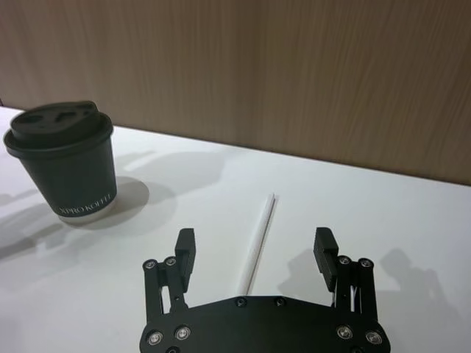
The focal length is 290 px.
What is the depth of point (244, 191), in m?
0.362
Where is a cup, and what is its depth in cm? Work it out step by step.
Location: (70, 172)
Edge pixels: (35, 184), (112, 125)
Span in pixels = √((112 - 35)² + (184 - 125)²) = 97 px
True span ≈ 9.1 cm
Depth = focal length × true span / span in pixels = 290 × 9.1 / 97 = 27.2 cm
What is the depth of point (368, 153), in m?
0.389
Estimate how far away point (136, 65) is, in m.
0.416
